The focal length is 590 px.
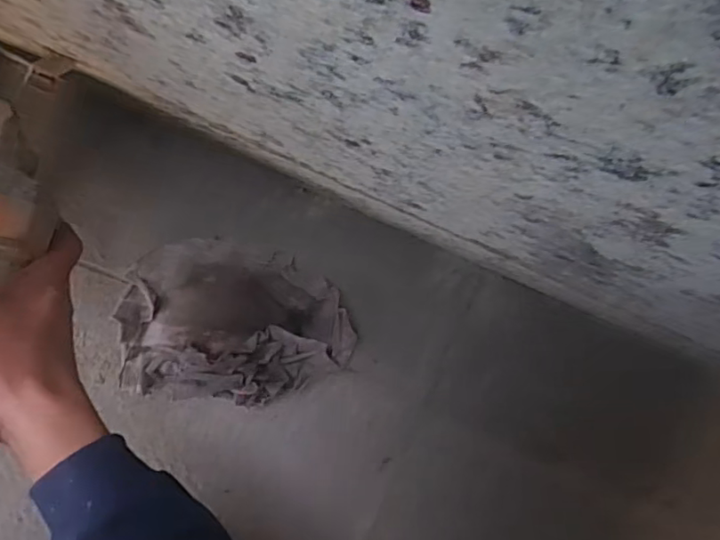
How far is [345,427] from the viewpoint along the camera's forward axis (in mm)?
470

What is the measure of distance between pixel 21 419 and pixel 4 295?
0.219ft

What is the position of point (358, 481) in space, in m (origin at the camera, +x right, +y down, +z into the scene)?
(-0.001, 0.169, 0.472)

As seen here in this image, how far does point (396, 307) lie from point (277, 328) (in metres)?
0.10

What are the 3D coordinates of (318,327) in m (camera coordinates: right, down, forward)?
(-0.031, 0.043, 0.443)

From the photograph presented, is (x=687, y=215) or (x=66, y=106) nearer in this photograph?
(x=687, y=215)

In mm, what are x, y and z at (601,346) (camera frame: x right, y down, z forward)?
(212, 67, 520)

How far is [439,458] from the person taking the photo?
0.48 metres

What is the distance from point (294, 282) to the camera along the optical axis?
17.20 inches

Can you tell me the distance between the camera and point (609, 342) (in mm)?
512

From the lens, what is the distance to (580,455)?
544 mm

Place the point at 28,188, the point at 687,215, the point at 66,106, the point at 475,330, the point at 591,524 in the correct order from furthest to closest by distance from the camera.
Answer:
the point at 591,524 → the point at 475,330 → the point at 66,106 → the point at 28,188 → the point at 687,215

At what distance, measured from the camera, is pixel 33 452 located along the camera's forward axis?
0.31 meters

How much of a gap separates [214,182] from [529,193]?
0.29 metres

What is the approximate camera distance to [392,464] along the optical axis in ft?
1.56

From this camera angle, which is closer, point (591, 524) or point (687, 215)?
point (687, 215)

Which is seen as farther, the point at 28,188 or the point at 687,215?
the point at 28,188

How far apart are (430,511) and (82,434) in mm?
282

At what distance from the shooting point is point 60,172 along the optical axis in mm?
432

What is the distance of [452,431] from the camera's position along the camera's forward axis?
479mm

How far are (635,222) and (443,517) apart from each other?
1.171 feet

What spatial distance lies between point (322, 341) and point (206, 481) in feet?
0.47

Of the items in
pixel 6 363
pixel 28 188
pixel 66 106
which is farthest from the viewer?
pixel 66 106
